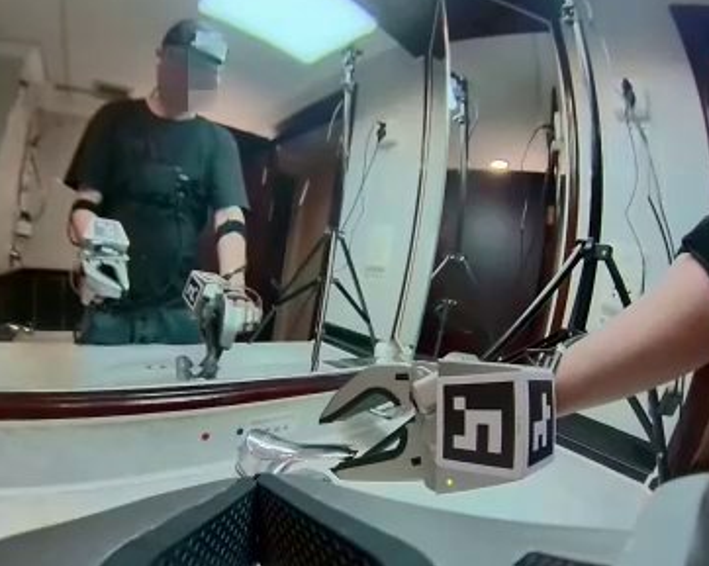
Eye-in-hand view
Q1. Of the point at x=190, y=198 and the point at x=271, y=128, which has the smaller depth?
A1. point at x=190, y=198

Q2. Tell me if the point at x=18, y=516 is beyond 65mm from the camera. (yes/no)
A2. yes

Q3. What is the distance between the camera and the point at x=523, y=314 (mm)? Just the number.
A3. 466

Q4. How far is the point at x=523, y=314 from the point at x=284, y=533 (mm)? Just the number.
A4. 484

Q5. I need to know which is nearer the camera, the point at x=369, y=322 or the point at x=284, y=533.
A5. point at x=284, y=533

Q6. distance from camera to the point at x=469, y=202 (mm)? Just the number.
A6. 981

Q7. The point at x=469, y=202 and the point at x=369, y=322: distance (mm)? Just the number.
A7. 502

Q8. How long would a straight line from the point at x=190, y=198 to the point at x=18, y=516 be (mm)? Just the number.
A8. 870

